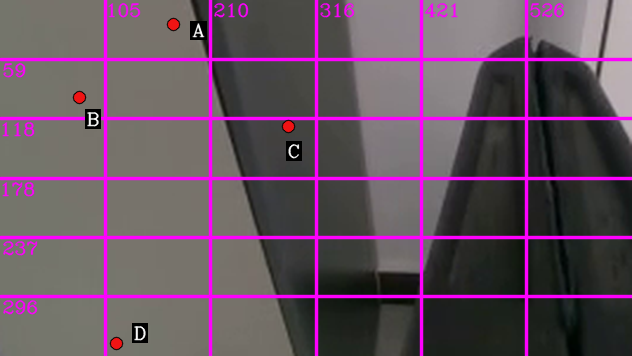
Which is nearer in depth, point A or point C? point A
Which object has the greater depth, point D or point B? point D
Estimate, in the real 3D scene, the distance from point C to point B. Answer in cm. 11.3 cm
